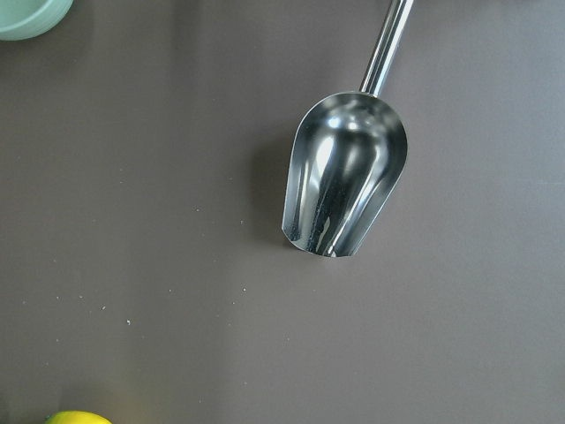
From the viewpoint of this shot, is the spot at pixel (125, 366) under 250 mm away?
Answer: No
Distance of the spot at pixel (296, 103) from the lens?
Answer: 387 mm
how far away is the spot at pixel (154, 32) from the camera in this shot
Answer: 392 mm
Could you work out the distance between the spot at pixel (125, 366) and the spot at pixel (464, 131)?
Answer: 386 mm
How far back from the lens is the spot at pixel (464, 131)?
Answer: 383 mm
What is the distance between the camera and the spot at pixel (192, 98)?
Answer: 389 mm
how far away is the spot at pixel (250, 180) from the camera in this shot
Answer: 385 mm
